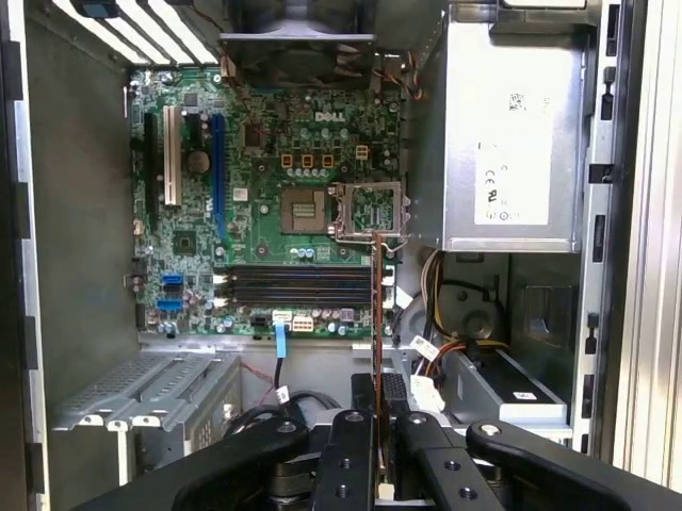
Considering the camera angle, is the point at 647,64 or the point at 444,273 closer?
the point at 647,64

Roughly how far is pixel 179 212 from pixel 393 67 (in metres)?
0.226

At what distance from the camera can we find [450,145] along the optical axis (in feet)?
0.787

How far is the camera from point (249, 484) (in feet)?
0.322

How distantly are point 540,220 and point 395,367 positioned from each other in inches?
7.74

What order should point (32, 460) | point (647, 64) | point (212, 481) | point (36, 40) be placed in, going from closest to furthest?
point (212, 481), point (647, 64), point (32, 460), point (36, 40)

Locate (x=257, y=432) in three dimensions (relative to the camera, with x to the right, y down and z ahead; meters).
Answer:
(-0.021, 0.044, 0.106)

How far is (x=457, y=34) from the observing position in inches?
9.19

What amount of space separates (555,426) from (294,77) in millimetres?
288

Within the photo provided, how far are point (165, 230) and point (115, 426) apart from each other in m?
0.185

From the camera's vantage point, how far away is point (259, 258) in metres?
0.389

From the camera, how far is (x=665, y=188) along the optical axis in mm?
221

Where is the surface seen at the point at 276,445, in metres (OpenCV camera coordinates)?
(-0.016, 0.045, 0.102)

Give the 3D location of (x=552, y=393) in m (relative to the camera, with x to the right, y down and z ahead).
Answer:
(0.135, 0.086, 0.268)

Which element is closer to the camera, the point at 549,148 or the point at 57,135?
the point at 549,148

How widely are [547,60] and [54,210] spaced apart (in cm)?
32.6

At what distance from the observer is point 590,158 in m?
0.231

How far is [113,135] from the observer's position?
357 millimetres

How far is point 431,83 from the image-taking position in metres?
0.280

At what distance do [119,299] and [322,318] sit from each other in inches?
7.07

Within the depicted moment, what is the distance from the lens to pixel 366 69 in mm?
283

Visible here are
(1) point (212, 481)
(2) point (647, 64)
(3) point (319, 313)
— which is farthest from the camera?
(3) point (319, 313)
